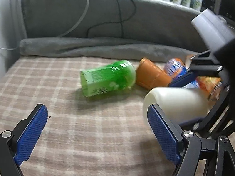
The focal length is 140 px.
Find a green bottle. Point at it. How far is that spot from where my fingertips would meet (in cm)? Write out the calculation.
Where the fingertips would meet: at (97, 103), depth ≈ 13.1 cm
Green bottle: at (108, 80), depth ≈ 28.6 cm
Ahead = object depth - fingertip depth = 28.6 - 13.1 = 15.5 cm
Right of the fingertips ≈ 2.2 cm
Down from the fingertips ≈ -0.7 cm
Total distance = √(ahead² + right² + down²) = √(15.5² + 2.2² + (-0.7)²) = 15.7 cm
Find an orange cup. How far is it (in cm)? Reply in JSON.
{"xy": [152, 76], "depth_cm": 30.1}
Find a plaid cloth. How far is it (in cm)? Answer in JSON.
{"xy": [77, 134], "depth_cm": 22.8}
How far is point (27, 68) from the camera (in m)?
0.377
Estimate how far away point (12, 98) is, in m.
0.281
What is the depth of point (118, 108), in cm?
28.7
